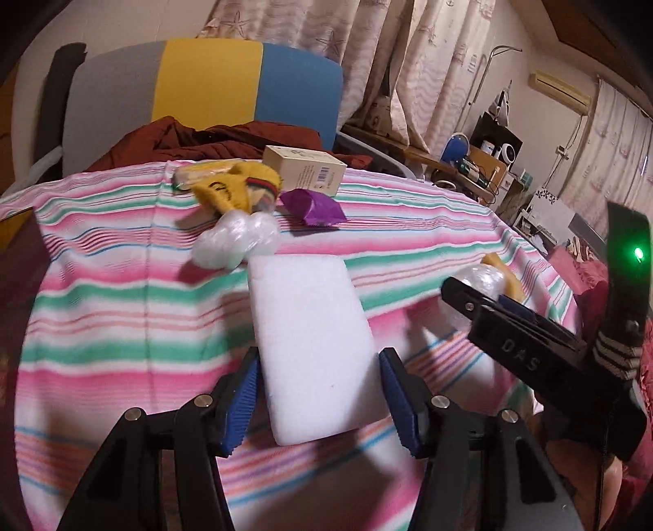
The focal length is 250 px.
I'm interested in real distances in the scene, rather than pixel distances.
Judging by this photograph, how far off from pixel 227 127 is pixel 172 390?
522 millimetres

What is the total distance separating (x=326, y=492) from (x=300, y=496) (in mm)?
11

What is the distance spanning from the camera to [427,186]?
56.4 cm

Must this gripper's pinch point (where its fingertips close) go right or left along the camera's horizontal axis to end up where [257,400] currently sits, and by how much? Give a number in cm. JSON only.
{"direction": "left", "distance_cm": 3.0}

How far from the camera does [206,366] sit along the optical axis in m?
0.118

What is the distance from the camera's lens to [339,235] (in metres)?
0.241

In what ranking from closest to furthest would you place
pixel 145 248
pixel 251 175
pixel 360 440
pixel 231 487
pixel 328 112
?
pixel 231 487 < pixel 360 440 < pixel 145 248 < pixel 251 175 < pixel 328 112

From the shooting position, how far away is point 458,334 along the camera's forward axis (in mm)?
178

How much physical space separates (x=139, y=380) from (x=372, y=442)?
11.8cm

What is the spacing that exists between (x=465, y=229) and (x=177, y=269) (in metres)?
0.451

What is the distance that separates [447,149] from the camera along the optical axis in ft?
5.057

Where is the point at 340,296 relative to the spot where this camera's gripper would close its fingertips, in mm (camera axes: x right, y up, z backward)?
(11, 29, -3)

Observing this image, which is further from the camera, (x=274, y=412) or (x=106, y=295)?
(x=106, y=295)

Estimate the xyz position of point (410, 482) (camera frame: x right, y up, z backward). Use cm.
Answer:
(4.4, -9.6, -8.9)

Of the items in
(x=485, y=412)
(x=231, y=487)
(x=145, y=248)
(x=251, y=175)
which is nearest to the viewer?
(x=231, y=487)

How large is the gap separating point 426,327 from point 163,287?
187mm

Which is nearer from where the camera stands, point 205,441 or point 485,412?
point 205,441

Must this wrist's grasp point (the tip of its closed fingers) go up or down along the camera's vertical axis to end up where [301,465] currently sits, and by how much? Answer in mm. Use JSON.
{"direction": "down", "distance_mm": 44}

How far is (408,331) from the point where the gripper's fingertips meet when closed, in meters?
0.071

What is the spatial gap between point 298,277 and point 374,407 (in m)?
0.076

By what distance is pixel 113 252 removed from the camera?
5.63 inches

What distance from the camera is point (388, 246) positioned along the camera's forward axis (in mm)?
256

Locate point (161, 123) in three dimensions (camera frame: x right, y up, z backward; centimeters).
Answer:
(-33.8, 34.1, -37.0)

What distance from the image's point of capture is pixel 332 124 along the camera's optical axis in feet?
2.950

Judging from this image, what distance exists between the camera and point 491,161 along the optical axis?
1593 millimetres

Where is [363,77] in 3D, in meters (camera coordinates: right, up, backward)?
(0.208, 1.005, -0.898)

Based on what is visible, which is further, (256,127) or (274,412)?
(256,127)
